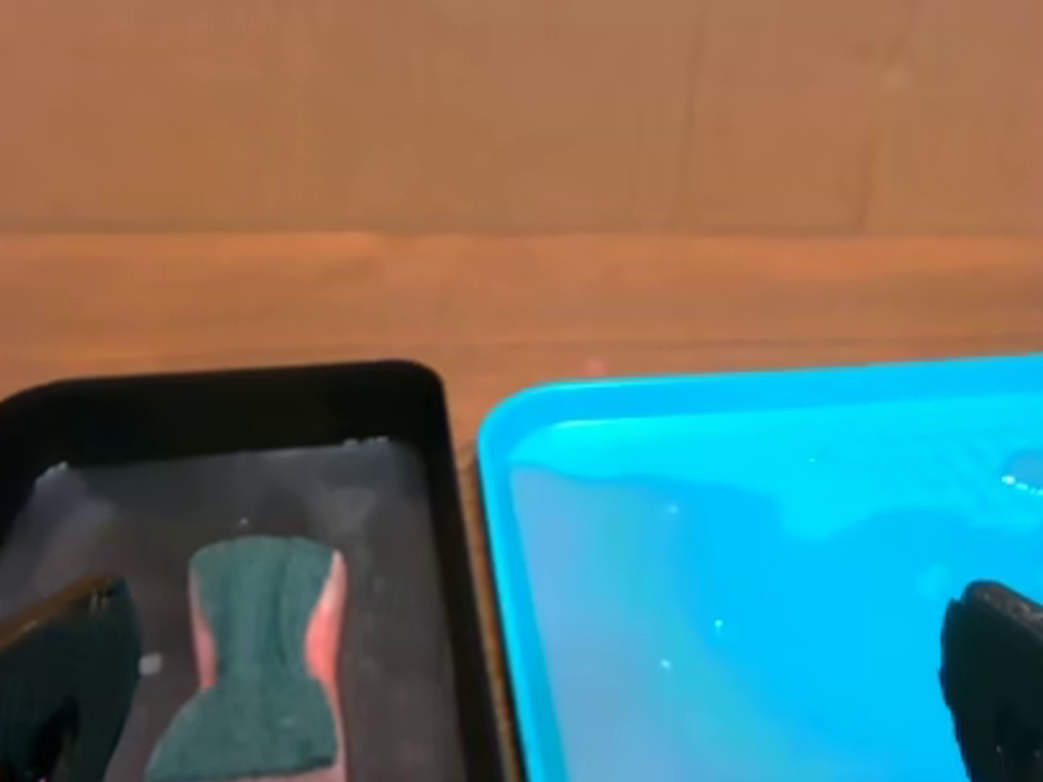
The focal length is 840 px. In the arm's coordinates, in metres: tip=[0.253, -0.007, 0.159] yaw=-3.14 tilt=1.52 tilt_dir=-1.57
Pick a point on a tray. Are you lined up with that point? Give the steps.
Tray: pixel (749, 521)
Spot straight below the gripper: below the picture
Gap right in the picture ≈ 0.095 m
Gap up in the picture ≈ 0.202 m
Picture right, in the arm's axes = (cos(yaw), sin(yaw)) = (cos(-3.14), sin(-3.14)) = (-1.000, -0.002)
Picture up, in the arm's axes = (-sin(yaw), cos(yaw)) = (0.002, -1.000)
Move = gap right × picture right + gap up × picture up = 0.095 × (-1.000, -0.002) + 0.202 × (0.002, -1.000) = (-0.095, -0.202) m
Goal = tip + move = (0.253, -0.007) + (-0.095, -0.202) = (0.158, -0.209) m
Distance to move = √((-0.095)² + (-0.202)²) = 0.223 m
Lined up (within 0.02 m)? 0.223 ≥ 0.02, so no
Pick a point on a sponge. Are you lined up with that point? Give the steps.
Sponge: pixel (252, 729)
Spot straight below the gripper: below the picture
Gap right in the picture ≈ -0.074 m
Gap up in the picture ≈ 0.079 m
Picture right, in the arm's axes = (cos(yaw), sin(yaw)) = (cos(-3.14), sin(-3.14)) = (-1.000, -0.002)
Picture up, in the arm's axes = (-sin(yaw), cos(yaw)) = (0.002, -1.000)
Move = gap right × picture right + gap up × picture up = -0.074 × (-1.000, -0.002) + 0.079 × (0.002, -1.000) = (0.074, -0.079) m
Goal = tip + move = (0.253, -0.007) + (0.074, -0.079) = (0.327, -0.086) m
Distance to move = √(0.074² + (-0.079)²) = 0.108 m
Lined up (within 0.02 m)? 0.108 ≥ 0.02, so no
